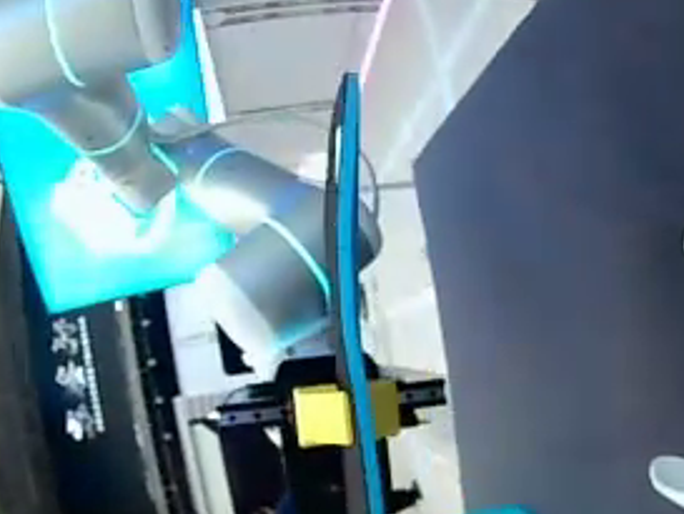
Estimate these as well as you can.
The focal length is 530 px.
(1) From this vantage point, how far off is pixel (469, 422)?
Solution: Depth: 93.8 cm.
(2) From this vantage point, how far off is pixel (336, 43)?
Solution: Depth: 409.5 cm.
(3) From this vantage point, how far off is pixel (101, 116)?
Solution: Depth: 50.8 cm.
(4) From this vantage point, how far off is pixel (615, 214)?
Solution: Depth: 46.8 cm.
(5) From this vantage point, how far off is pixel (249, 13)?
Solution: Depth: 350.5 cm.
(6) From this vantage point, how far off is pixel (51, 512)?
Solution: Depth: 552.6 cm.
